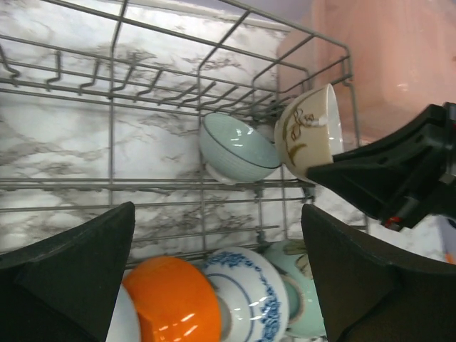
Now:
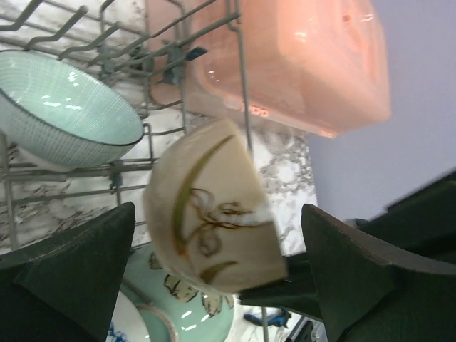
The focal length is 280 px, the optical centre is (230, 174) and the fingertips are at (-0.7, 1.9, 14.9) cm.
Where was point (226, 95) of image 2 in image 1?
[342, 132]
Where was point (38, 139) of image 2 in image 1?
[221, 159]
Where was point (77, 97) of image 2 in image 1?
[240, 136]
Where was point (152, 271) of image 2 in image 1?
[286, 255]
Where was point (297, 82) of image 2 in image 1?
[402, 120]
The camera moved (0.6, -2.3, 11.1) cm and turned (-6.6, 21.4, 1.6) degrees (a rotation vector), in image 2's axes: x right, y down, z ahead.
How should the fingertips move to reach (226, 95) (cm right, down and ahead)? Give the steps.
In image 1: (342, 132)
Lens distortion: small
Corrected for the turn = (342, 132) rotated by (6.6, -21.4, -1.6) degrees = (232, 101)
Disparity in x = 232 - 226 = 6 px, too small to triangulate
Depth by eye ≈ 30.3 cm
Right of the camera = (x - centre x) * depth / focal length = (226 - 230) * 30.3 / 280 = -0.4 cm
Down from the camera = (y - centre y) * depth / focal length = (95 - 174) * 30.3 / 280 = -8.5 cm
Offset = (right, down, depth) - fingertips = (-0.4, -8.5, 30.3) - (-0.7, 1.9, 14.9) = (0.3, -10.4, 15.4) cm
Would closing now pinch that exact spot? no
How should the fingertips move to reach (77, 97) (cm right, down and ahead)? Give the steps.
In image 1: (240, 136)
Lens distortion: small
Corrected for the turn = (240, 136) rotated by (6.6, -21.4, -1.6) degrees = (129, 100)
Disparity in x = 129 - 77 = 52 px
Pixels from centre = 129 - 230 = -101 px
Depth = (focal length * move right - pixels from centre * move ahead) / disparity = (280 * 0.6 - (-101) * 11.1) / 52 = (168 - (-1121.1)) / 52 = 1289.1 / 52 = 24.8 cm
Right of the camera ≈ -13.7 cm
Down from the camera ≈ -6.9 cm
Offset = (right, down, depth) - fingertips = (-13.7, -6.9, 24.8) - (-0.7, 1.9, 14.9) = (-13.0, -8.8, 9.9) cm
Would closing now pinch that exact spot? no
